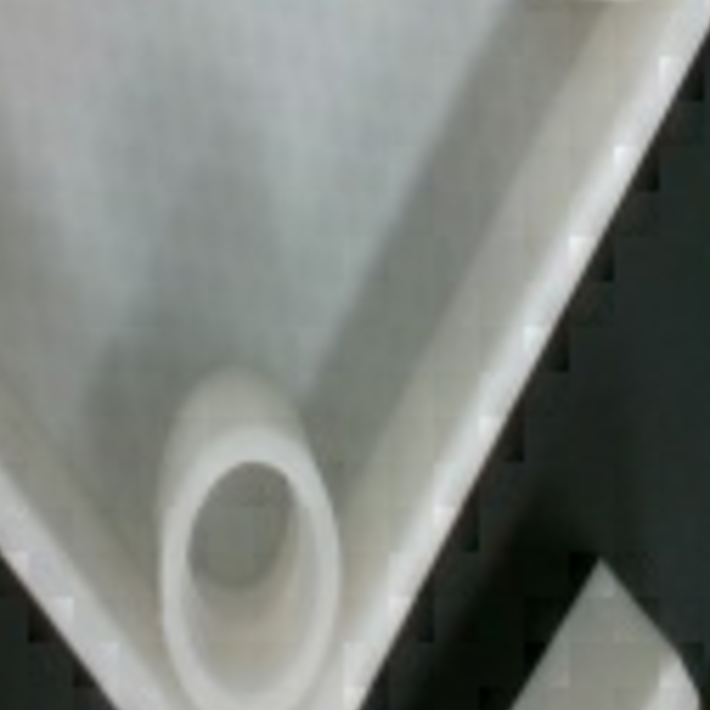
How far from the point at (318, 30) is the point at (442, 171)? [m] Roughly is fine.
0.03 m or so.
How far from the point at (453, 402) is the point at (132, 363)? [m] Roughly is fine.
0.07 m or so.
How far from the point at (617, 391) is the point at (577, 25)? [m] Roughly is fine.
0.05 m or so.
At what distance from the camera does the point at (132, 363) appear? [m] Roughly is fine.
The depth is 0.18 m.
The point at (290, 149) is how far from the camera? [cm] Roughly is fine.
Estimated at 18 cm.
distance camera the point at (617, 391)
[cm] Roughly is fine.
Around 21 cm.
